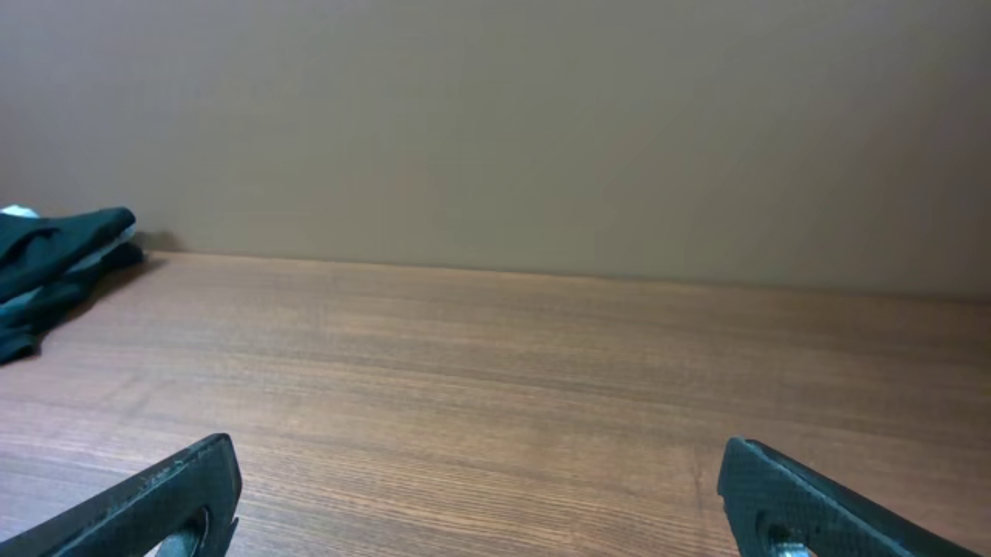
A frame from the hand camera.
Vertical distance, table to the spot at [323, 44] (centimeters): 27.4
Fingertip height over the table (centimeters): 19.4
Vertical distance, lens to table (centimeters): 26.5
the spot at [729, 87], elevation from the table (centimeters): 22.4
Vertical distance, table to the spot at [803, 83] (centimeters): 22.7
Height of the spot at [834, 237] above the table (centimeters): 6.5
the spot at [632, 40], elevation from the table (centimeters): 26.9
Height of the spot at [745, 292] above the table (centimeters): 0.0
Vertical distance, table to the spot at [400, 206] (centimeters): 8.3
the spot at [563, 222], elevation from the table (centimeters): 7.0
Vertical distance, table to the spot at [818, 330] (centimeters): 0.0
